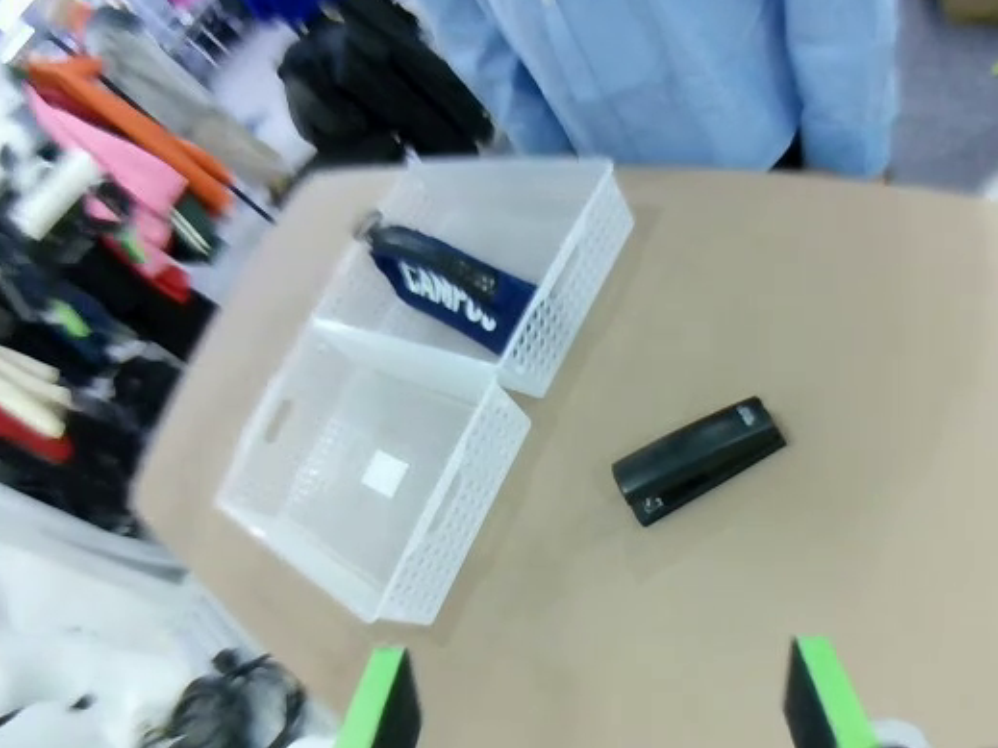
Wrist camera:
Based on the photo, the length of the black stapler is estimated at 111 millimetres.
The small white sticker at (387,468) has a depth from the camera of 648 millimetres.
